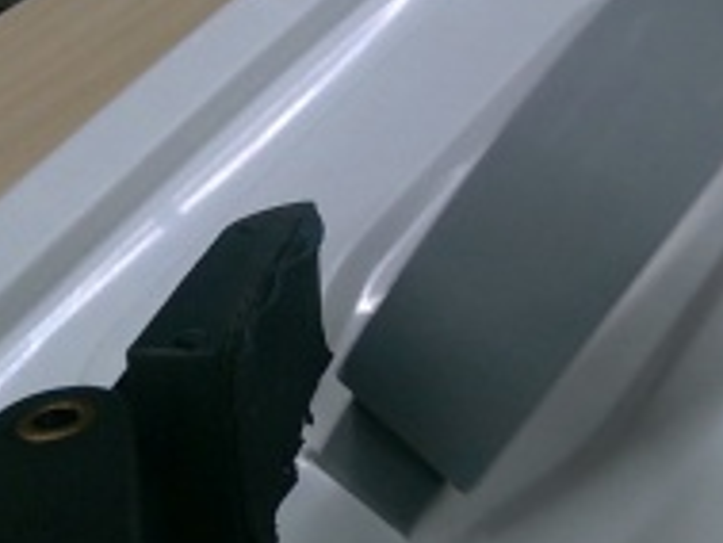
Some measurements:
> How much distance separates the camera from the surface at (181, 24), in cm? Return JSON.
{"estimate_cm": 36}
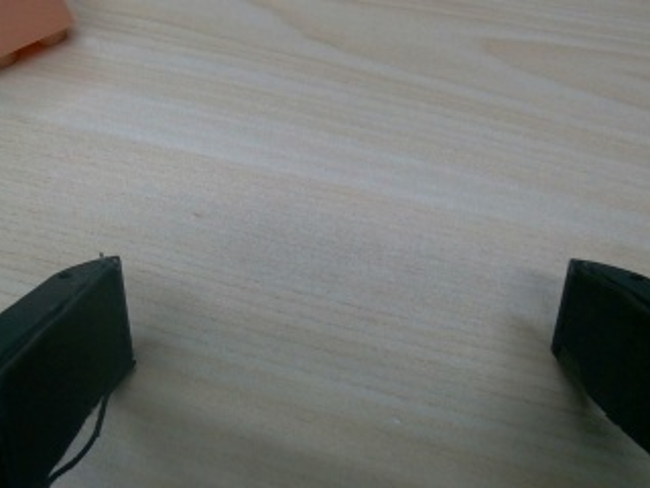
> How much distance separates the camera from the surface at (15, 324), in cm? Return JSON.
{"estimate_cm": 6}
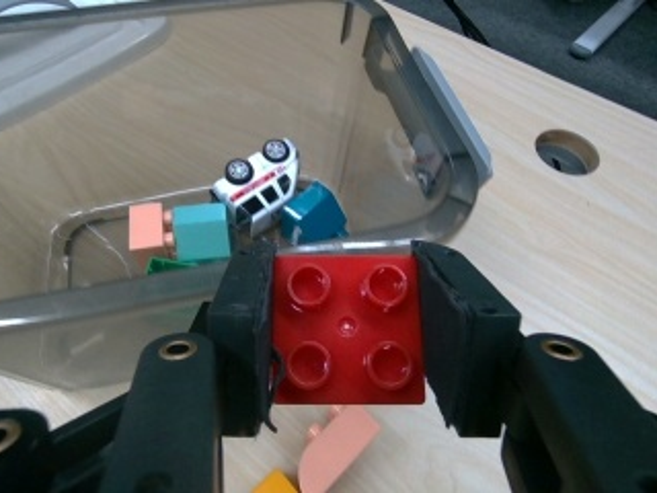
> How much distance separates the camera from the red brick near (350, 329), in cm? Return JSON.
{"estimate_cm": 9}
